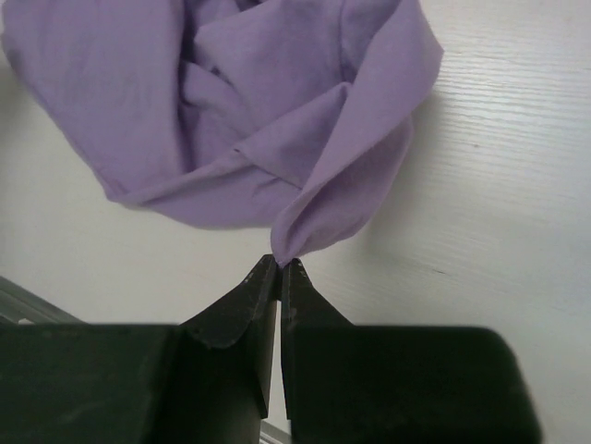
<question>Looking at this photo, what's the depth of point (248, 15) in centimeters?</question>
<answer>about 23.1 centimetres</answer>
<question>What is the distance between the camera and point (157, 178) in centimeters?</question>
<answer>about 30.0 centimetres</answer>
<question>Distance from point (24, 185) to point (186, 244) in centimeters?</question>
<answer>about 23.4 centimetres</answer>
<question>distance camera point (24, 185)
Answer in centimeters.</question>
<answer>about 39.7 centimetres</answer>
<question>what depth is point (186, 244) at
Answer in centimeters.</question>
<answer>about 31.0 centimetres</answer>
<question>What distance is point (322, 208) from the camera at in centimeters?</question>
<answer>about 15.1 centimetres</answer>
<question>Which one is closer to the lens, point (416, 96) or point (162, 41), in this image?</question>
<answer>point (416, 96)</answer>
